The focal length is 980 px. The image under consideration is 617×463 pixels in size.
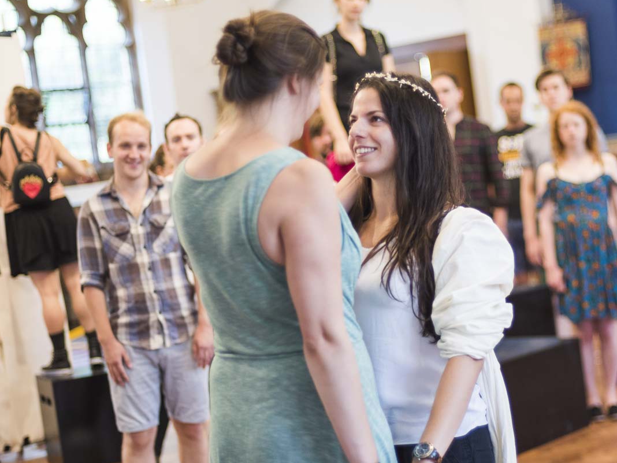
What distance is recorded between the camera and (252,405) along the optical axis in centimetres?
162

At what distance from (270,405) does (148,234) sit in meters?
2.16

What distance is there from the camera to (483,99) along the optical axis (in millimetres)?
11895

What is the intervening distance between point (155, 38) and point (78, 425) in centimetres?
979

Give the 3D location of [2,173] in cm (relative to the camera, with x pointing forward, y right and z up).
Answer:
(553, -167, 31)

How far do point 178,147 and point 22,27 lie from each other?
35.6ft

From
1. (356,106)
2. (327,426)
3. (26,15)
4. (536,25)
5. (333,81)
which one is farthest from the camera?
(26,15)

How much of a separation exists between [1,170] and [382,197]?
401cm

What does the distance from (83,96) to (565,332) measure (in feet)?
33.2

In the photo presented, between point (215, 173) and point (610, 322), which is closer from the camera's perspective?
point (215, 173)

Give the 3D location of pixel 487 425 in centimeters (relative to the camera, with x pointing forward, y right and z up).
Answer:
(192, 36, -38)

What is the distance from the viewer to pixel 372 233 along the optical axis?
1962 mm

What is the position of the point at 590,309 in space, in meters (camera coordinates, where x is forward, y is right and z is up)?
(4.65, 1.36, -0.38)

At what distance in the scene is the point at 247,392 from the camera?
163 cm

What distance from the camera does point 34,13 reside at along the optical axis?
46.5 feet

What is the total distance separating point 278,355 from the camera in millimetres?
1614

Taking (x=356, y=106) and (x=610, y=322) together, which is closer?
(x=356, y=106)

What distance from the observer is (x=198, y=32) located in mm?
14407

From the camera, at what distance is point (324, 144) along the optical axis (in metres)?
5.08

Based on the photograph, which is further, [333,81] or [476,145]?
[476,145]

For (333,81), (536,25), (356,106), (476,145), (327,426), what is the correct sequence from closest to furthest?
(327,426)
(356,106)
(333,81)
(476,145)
(536,25)

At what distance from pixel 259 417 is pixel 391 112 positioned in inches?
25.1

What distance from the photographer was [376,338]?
6.00ft
